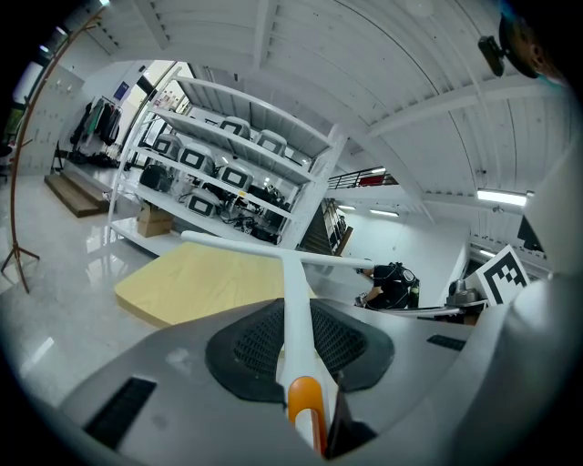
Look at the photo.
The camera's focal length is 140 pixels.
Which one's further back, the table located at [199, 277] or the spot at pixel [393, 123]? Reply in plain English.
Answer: The spot at pixel [393, 123], by depth.
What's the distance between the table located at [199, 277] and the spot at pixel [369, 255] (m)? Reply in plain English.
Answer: My estimate is 4.89m.
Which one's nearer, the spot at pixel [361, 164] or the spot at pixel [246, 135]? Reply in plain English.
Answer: The spot at pixel [246, 135] is in front.
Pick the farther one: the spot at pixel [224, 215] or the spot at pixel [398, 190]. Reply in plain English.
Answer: The spot at pixel [398, 190], I'd say.
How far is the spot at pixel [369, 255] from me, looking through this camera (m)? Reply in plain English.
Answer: It's about 4.26m away.
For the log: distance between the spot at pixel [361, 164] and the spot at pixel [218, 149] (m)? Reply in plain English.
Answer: Straight line: 5.29m.
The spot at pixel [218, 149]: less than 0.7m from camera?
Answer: No.
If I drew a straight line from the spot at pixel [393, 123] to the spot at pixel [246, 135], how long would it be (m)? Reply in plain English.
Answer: roughly 1.74m
